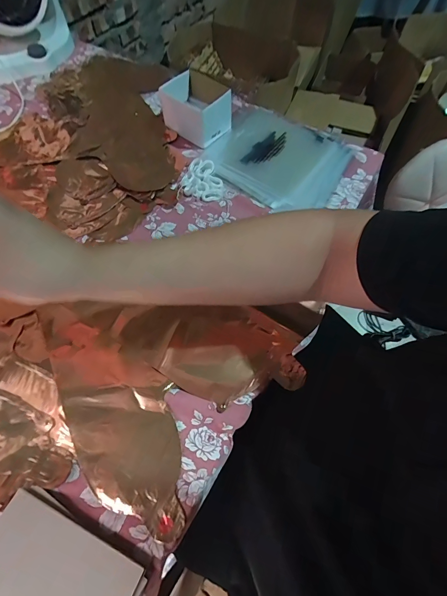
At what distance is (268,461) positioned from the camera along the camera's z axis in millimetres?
351

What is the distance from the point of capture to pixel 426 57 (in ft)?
4.45

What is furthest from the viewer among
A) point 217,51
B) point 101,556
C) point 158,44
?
point 217,51

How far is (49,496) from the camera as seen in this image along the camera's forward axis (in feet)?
1.15

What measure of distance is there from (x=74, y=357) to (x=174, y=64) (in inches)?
52.74

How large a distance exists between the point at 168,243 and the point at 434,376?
28.2 centimetres

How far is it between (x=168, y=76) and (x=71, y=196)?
0.45 m

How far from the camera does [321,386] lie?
0.40 meters

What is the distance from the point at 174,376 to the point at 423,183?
0.81 m

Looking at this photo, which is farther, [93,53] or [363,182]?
[93,53]

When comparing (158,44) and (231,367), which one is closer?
(231,367)

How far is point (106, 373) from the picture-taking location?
41.7 centimetres

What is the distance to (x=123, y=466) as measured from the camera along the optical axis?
0.37m

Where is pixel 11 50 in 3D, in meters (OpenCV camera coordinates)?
(-0.515, -0.600, 0.746)

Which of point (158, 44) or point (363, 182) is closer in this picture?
point (363, 182)

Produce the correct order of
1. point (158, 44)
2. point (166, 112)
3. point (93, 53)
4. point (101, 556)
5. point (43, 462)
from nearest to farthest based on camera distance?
1. point (101, 556)
2. point (43, 462)
3. point (166, 112)
4. point (93, 53)
5. point (158, 44)

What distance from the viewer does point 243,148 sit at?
0.65m

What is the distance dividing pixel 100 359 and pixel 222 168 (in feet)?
1.34

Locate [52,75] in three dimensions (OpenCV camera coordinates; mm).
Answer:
(-404, -526, 728)

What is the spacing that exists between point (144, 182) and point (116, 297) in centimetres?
36.0

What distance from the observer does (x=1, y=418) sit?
1.286 feet

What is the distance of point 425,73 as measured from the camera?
4.027 feet

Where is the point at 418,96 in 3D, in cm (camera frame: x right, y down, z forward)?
(74.3, -76.6, 117.3)
